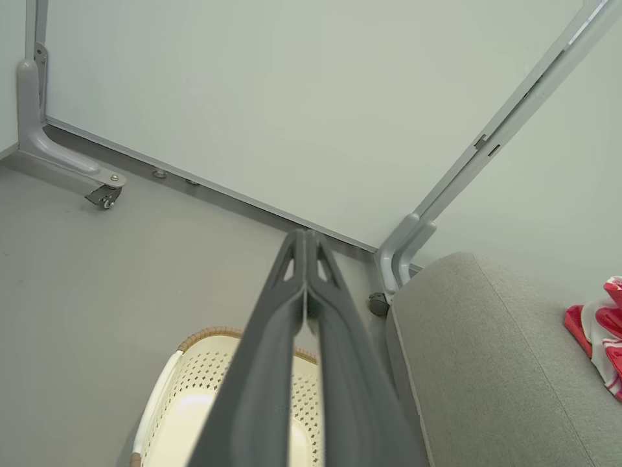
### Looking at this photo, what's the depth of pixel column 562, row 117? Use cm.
75.2 centimeters

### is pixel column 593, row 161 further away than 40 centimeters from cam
yes

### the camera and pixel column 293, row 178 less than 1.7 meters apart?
yes

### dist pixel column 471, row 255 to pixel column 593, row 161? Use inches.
19.4 inches

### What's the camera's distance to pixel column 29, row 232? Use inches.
22.4 inches

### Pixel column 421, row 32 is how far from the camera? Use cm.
63.2 centimeters

